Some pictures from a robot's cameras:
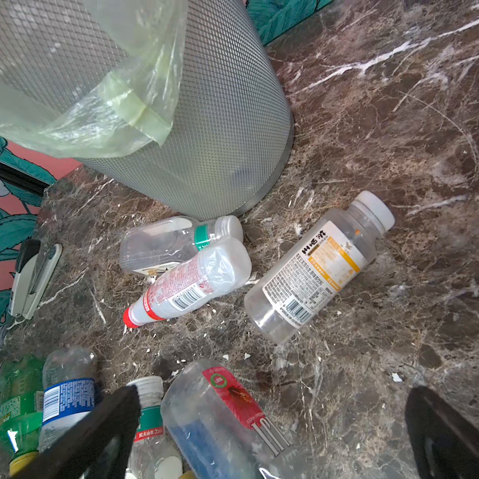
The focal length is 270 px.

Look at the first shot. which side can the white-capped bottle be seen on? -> Left
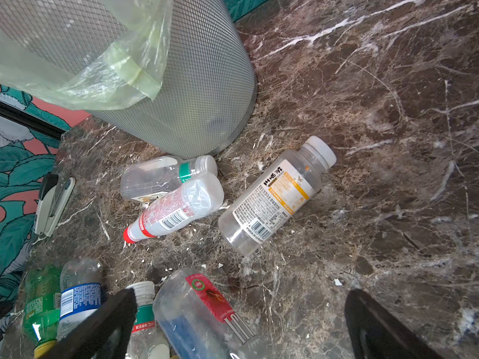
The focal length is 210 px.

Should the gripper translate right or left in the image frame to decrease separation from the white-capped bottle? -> Left
